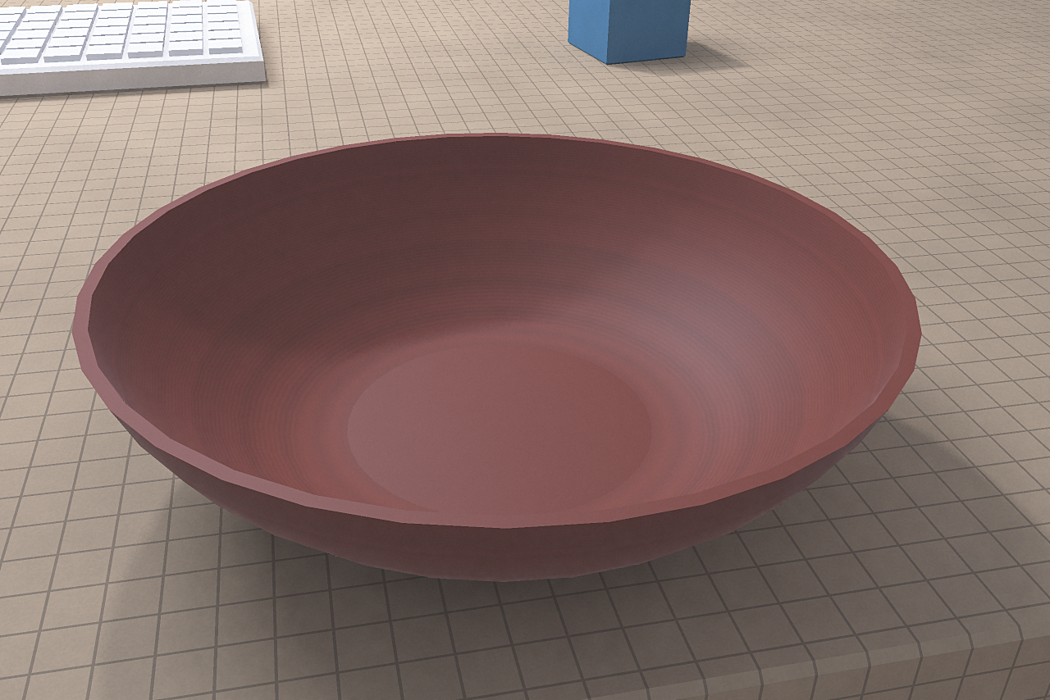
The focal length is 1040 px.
Is point (199, 55) nearer the camera than the bowl located at (496, 349), or is it the reverse? Between the bowl located at (496, 349) and point (199, 55), the nearer to the camera turns out to be the bowl located at (496, 349).
Measure how far point (163, 453) and the bowl located at (496, 349) are from each other. The segment joining point (163, 453) and the bowl located at (496, 349) has a length of 12.8 centimetres.
I'd like the distance from the camera to point (676, 227). Seen from the camera, point (676, 227) lies at a depth of 30.4 centimetres.
is point (1035, 381) further away than 20 centimetres from cam
(yes/no) yes
Which has the larger depth value, point (204, 8) or point (163, 453)? Given point (204, 8) and point (163, 453), the farther one from the lens is point (204, 8).
Of point (549, 28) and point (802, 468), which one is farther from the camera? Checking point (802, 468) against point (549, 28), the farther from the camera turns out to be point (549, 28).
Estimate the real-world distance between point (676, 227) and point (199, 55). The direct distance between point (676, 227) and point (199, 55) works out to 31.2 centimetres.
